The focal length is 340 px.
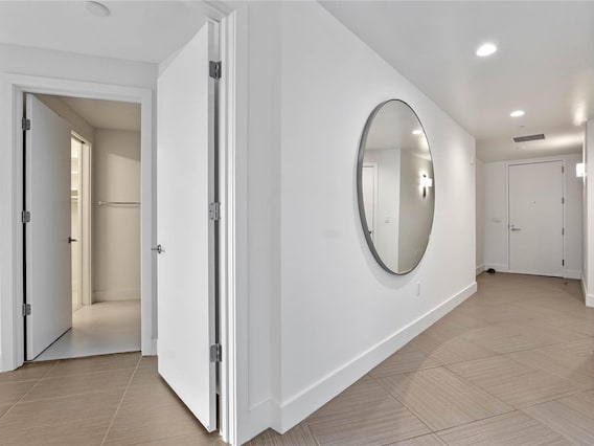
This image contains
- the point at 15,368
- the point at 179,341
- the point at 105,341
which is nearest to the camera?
the point at 179,341

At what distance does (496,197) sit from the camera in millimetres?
6935

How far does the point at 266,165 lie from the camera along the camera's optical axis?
5.63 feet

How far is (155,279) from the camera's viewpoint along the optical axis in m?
2.71

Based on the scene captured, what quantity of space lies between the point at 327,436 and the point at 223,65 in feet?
6.16

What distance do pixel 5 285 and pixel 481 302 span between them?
494cm

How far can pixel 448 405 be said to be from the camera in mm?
1926

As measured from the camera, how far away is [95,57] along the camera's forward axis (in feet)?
8.51

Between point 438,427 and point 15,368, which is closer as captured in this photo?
point 438,427

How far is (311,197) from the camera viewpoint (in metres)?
1.87

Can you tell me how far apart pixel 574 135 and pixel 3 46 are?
6.61m

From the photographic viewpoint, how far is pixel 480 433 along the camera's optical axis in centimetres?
167

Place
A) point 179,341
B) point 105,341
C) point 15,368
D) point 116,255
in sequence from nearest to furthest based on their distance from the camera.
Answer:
point 179,341 → point 15,368 → point 105,341 → point 116,255

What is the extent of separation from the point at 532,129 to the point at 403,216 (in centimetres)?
315

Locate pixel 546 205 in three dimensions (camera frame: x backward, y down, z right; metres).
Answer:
(-6.37, -0.33, 4.78)

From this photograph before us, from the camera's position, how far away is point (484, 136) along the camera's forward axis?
496cm

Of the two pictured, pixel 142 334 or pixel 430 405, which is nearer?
pixel 430 405

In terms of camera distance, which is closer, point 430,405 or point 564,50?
point 430,405

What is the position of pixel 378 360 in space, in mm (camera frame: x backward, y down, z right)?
(-2457, 1010, 597)

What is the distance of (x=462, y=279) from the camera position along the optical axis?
4347 millimetres

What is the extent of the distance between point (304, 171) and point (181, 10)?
126 centimetres

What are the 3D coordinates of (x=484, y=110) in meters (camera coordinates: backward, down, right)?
(-3.78, -1.28, 2.13)

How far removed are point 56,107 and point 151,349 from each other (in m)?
2.46
